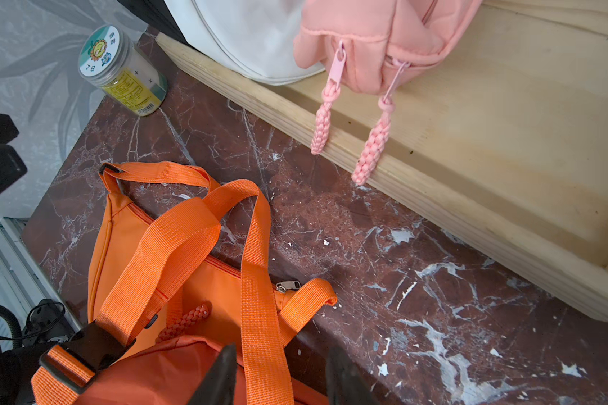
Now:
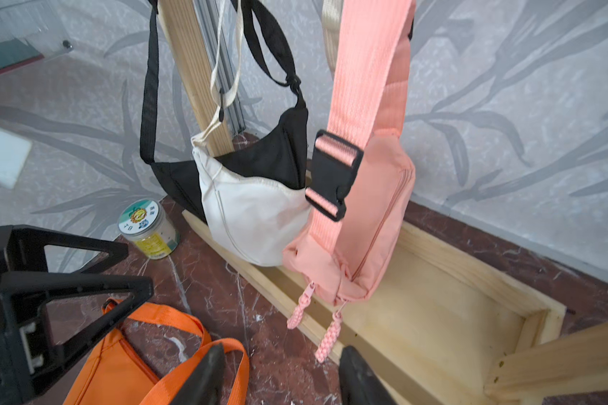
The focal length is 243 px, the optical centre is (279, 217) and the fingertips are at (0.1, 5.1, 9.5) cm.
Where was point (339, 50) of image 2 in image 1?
out of view
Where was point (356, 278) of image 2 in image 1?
[424, 22]
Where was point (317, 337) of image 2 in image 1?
[354, 156]
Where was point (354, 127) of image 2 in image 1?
out of view
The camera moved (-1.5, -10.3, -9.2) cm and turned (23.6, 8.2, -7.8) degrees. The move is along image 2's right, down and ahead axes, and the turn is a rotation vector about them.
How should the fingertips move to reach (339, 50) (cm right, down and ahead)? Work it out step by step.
Same point in image 1: out of view, so can't triangulate
Depth by eye ≈ 16.1 cm
Right of the camera ≈ 4.0 cm
Down from the camera ≈ -10.4 cm
From the fingertips = (right, down, depth) − fingertips = (4.0, -10.4, 16.1) − (0.1, 5.1, 9.5) = (3.9, -15.5, 6.6) cm
If I closed now, would that point be between the fingertips? no
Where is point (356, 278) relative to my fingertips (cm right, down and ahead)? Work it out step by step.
Same point in image 1: (424, 22)
Lens distortion: small, but non-square pixels can throw off triangulation
Depth by eye ≈ 31.2 cm
Right of the camera ≈ 9.9 cm
Down from the camera ≈ 7.3 cm
From the fingertips = (right, down, depth) − fingertips = (9.9, 7.3, 31.2) − (0.1, 5.1, 9.5) = (9.8, 2.2, 21.7) cm
If I closed now, would that point be between the fingertips? no
